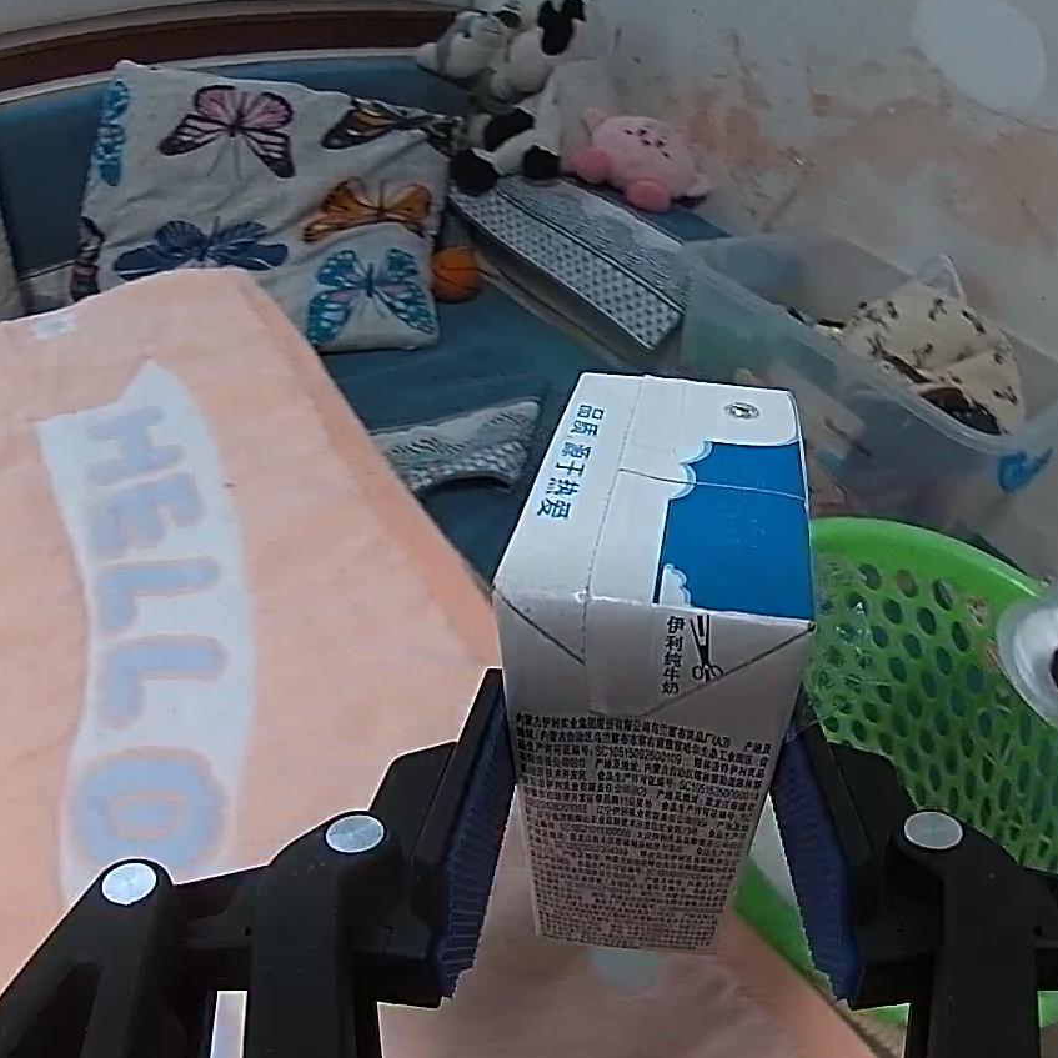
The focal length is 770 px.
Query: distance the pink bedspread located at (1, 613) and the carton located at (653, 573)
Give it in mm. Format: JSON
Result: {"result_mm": 307}
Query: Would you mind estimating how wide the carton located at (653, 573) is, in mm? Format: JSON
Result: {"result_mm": 38}
